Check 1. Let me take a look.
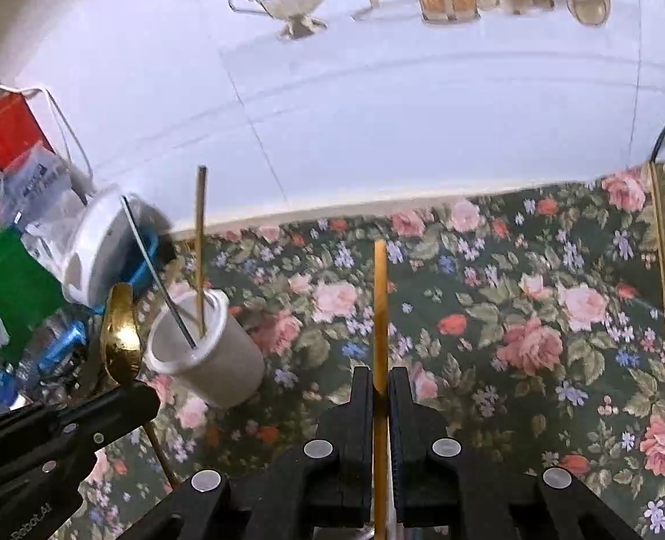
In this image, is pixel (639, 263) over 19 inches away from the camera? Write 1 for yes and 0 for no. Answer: 0
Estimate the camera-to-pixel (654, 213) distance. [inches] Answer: About 8.7 inches
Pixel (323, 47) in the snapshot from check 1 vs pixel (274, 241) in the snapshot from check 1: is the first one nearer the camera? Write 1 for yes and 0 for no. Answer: 1
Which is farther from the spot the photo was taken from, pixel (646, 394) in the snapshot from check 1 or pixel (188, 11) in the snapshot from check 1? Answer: Pixel (188, 11) in the snapshot from check 1
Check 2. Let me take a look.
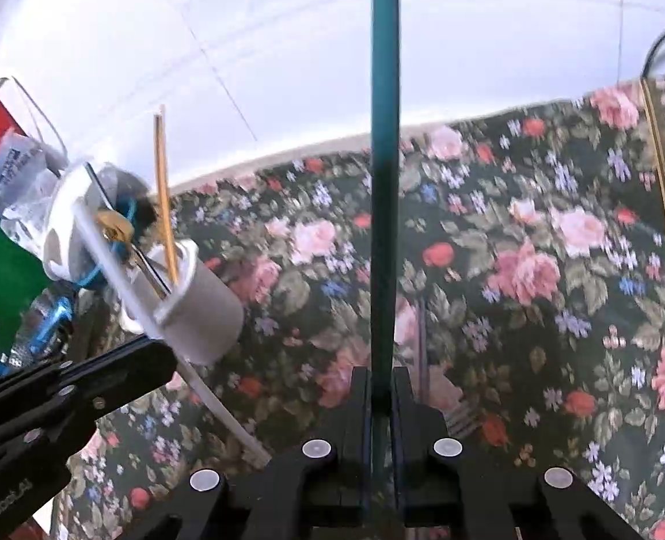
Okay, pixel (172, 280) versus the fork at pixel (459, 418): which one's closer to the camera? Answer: The fork at pixel (459, 418)
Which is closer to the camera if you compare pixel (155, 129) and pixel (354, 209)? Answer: Pixel (155, 129)
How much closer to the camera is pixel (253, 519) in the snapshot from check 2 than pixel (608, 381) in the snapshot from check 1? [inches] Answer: 6.4 inches
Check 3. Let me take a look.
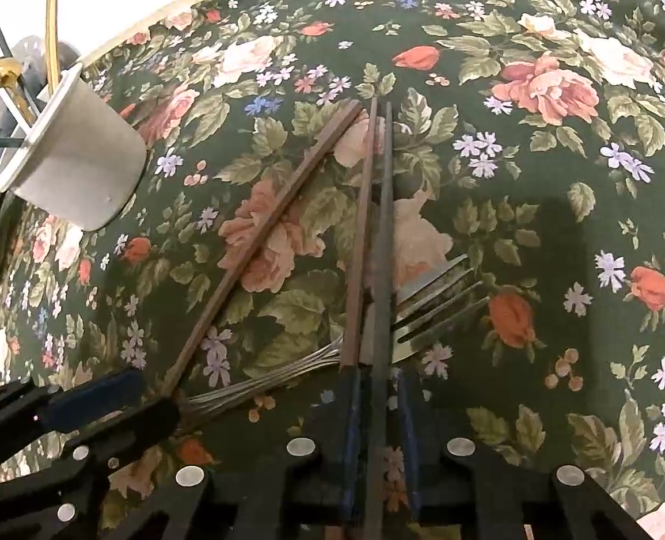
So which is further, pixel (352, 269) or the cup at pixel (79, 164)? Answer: The cup at pixel (79, 164)
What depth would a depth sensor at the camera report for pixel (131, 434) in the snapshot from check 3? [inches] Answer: About 4.3 inches
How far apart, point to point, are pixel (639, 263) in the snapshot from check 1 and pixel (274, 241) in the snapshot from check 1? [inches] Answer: About 17.7 inches
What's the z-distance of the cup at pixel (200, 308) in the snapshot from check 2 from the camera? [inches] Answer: About 11.1 inches
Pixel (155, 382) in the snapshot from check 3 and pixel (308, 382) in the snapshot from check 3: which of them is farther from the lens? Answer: Pixel (155, 382) in the snapshot from check 3
